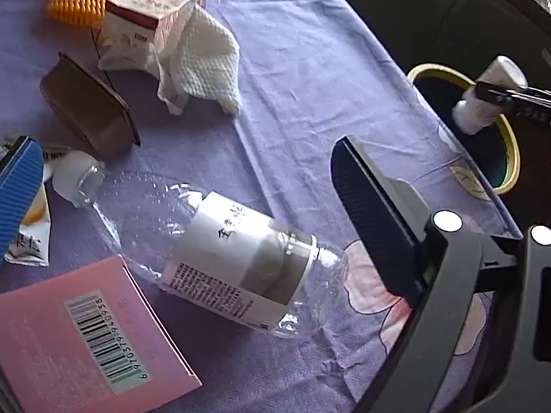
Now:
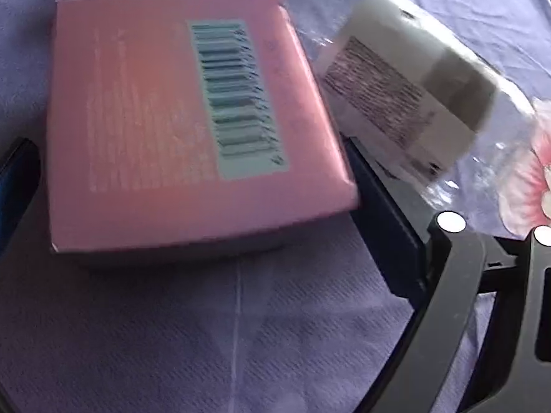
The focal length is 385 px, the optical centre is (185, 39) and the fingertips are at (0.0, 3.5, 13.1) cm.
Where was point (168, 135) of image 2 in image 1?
[78, 378]
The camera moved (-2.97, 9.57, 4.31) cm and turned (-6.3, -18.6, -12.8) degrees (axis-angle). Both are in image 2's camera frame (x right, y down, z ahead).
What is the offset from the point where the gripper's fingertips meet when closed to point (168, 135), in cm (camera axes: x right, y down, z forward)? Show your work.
Match in image 1: (78, 378)
Lens distortion: too large to triangulate
Depth by eye ≈ 9.3 cm
Right of the camera = (x - centre x) * depth / focal length = (168 - 185) * 9.3 / 385 = -0.4 cm
Down from the camera = (y - centre y) * depth / focal length = (135 - 39) * 9.3 / 385 = 2.3 cm
From the fingertips = (right, down, depth) - fingertips = (-0.4, 2.3, 9.3) - (0.0, 3.5, 13.1) = (-0.4, -1.2, -3.8) cm
Between the fingers? no
